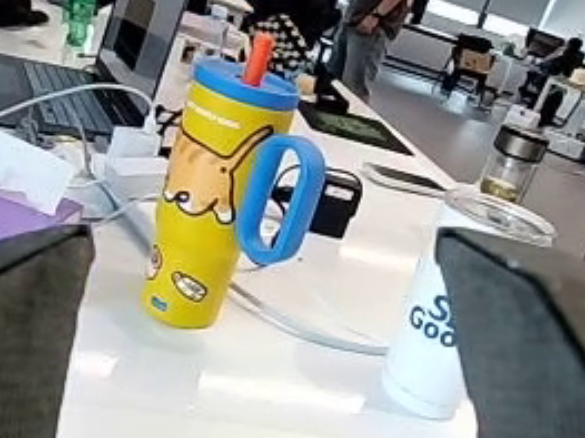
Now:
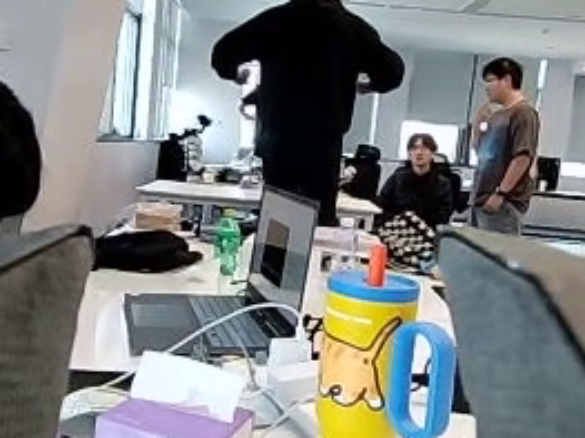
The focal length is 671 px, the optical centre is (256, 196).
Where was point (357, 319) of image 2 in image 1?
[222, 120]
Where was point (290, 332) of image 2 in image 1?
[138, 121]
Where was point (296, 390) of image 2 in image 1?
[137, 186]
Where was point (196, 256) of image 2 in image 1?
[40, 17]
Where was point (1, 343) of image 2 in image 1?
on the gripper
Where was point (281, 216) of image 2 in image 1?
out of view
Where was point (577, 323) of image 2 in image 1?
on the gripper
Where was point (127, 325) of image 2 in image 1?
out of view
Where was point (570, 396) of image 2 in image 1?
on the gripper
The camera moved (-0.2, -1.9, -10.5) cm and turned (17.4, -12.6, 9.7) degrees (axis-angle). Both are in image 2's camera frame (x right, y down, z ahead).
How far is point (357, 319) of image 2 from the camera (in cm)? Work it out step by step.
Same point in image 1: (222, 120)
Lens distortion: small
With the camera's turn undone = (222, 120) rotated by (-17.4, 12.6, -9.7) degrees = (377, 320)
Shift in x = 377 - 357 = 20 px
Pixels from centre = 377 - 256 = 121 px
Depth = (focal length × move right - pixels from centre × move ahead) / shift = (671 × (-0.2) - 121 × (-10.5)) / 20 = (-134.2 - (-1270.5)) / 20 = 1136.3 / 20 = 56.8 cm
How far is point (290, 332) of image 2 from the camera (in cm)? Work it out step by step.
Same point in image 1: (138, 121)
Lens distortion: small
With the camera's turn undone = (138, 121) rotated by (-17.4, 12.6, -9.7) degrees = (293, 335)
Shift in x = 293 - 290 = 3 px, too small to triangulate
Depth ≈ 106.5 cm
